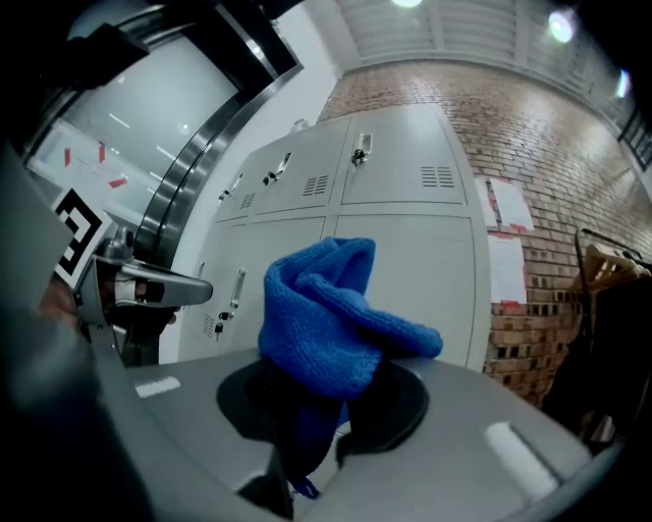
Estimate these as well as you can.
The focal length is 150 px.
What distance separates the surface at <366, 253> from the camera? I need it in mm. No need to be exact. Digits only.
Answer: 94
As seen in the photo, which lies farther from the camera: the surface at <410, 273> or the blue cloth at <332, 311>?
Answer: surface at <410, 273>
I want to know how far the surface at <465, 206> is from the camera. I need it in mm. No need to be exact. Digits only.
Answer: 221
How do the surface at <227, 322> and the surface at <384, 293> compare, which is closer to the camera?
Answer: surface at <384, 293>
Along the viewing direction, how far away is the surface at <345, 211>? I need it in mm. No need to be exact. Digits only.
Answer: 324
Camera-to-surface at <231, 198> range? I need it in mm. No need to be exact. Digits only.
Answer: 596
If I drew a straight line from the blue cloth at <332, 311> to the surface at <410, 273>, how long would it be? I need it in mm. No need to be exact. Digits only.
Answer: 212
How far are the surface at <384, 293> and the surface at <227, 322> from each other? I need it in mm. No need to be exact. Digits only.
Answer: 413
